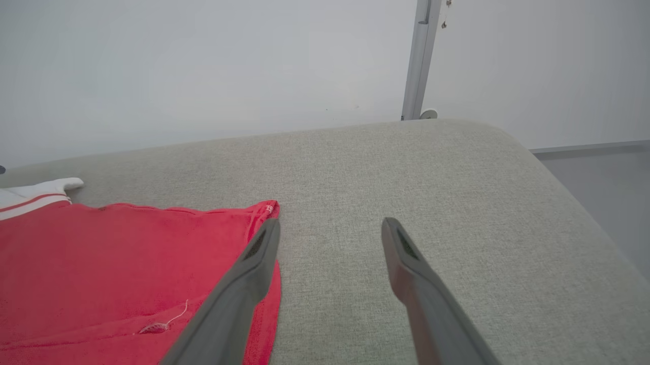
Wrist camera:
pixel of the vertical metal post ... (419,61)
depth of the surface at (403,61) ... 20.1 inches.
